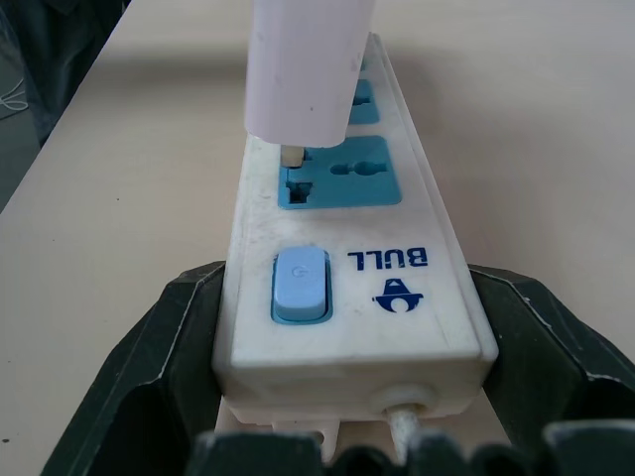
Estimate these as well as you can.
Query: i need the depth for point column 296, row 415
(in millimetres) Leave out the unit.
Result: 82
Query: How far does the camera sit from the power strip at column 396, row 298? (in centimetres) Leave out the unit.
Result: 7.8
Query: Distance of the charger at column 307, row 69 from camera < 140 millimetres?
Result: yes
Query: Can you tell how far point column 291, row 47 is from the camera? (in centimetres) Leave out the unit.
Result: 7.2
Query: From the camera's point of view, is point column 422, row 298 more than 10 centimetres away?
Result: no
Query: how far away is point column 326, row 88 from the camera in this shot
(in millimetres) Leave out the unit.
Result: 78
